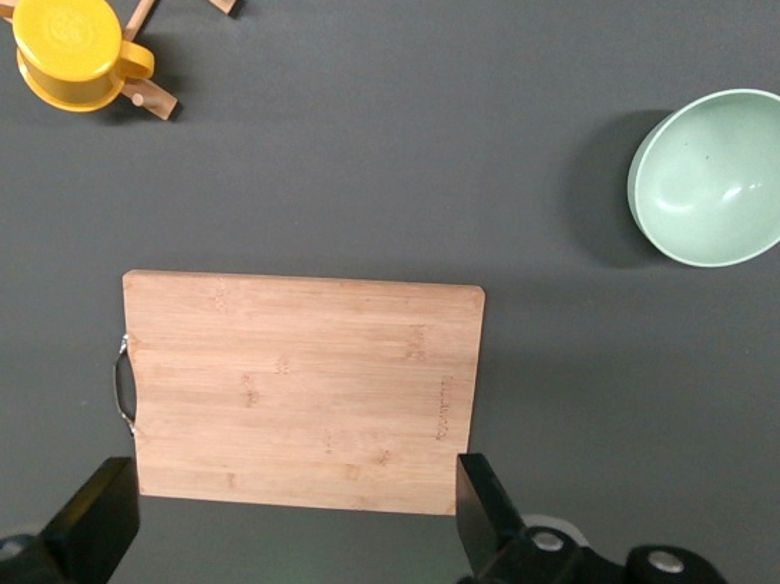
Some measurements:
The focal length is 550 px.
Moving forward 600 mm along where it's aimed, does the hand stay short of the bamboo board @ column 292, row 391? Write 1 for yes and 0 for no.
0

Can you confirm the bamboo board @ column 292, row 391 lies to the right of the end effector? Write 1 for yes and 0 for no.
0

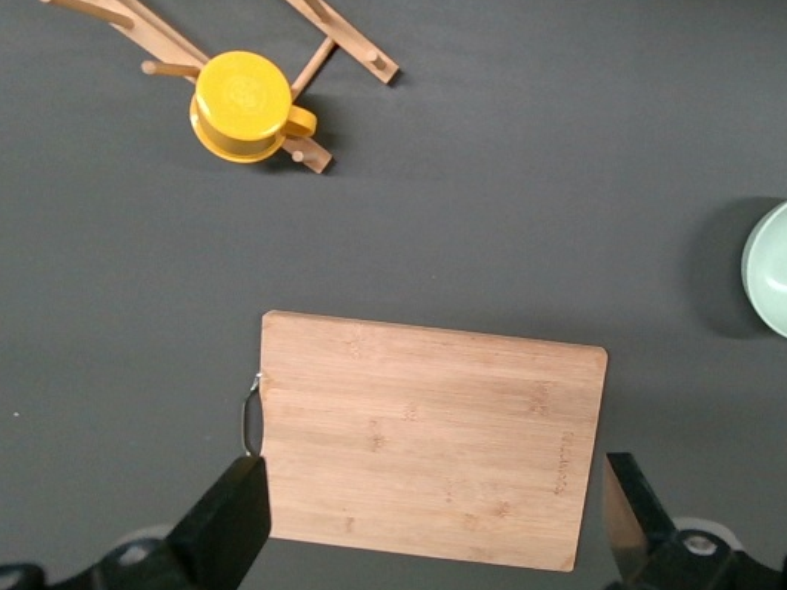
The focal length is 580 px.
Moving forward 800 mm along where it's aimed, does the hand stay short of the bamboo board @ column 429, row 442? Write 1 for yes and 0 for no.
0

Can you confirm the bamboo board @ column 429, row 442 lies to the right of the end effector? Write 1 for yes and 0 for no.
0

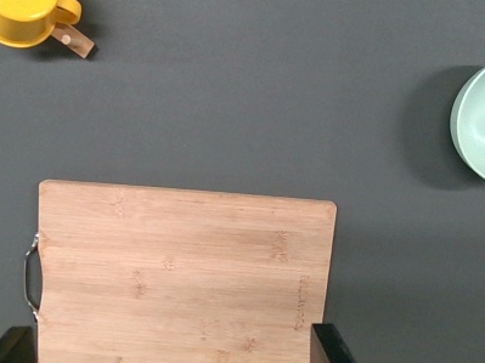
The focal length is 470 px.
Moving forward 900 mm along where it's aimed, does the hand stay short of the bamboo board @ column 178, row 288? Write 1 for yes and 0 for no.
0

